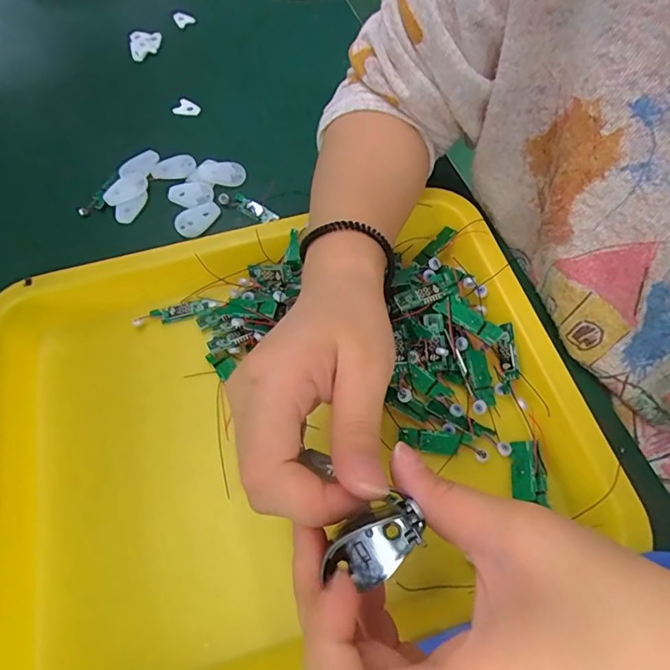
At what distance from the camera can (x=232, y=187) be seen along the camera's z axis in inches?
14.65

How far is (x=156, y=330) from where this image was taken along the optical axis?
1.031ft

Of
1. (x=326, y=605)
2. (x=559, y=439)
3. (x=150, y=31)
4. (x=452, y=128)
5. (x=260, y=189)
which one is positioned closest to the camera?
(x=326, y=605)

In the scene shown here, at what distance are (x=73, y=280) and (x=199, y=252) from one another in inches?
3.24

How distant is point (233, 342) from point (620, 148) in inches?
9.08

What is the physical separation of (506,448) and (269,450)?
0.566ft

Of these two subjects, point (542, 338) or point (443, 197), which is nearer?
point (542, 338)

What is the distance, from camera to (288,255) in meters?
0.311

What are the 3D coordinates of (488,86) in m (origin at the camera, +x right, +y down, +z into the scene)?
(0.084, -0.135, 0.252)

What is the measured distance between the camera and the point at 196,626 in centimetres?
23.6

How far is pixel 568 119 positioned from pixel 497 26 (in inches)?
2.34

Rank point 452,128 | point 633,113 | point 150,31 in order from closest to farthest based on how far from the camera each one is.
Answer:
point 633,113 → point 452,128 → point 150,31

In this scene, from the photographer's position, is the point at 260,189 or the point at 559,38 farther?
the point at 260,189

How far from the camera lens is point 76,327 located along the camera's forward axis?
300 mm

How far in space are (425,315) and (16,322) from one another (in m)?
0.254

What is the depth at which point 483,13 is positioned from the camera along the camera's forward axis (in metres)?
0.226

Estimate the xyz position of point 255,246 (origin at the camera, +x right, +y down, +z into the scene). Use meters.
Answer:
(-0.054, -0.060, 0.313)

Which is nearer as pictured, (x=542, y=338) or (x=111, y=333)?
(x=542, y=338)

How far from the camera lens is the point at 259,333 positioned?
0.943 ft

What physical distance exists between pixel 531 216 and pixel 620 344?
9.8 cm

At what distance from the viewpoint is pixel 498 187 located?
30.4cm

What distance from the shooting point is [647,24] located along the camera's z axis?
181 mm

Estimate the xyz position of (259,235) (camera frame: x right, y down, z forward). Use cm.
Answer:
(-5.1, -6.7, 31.2)
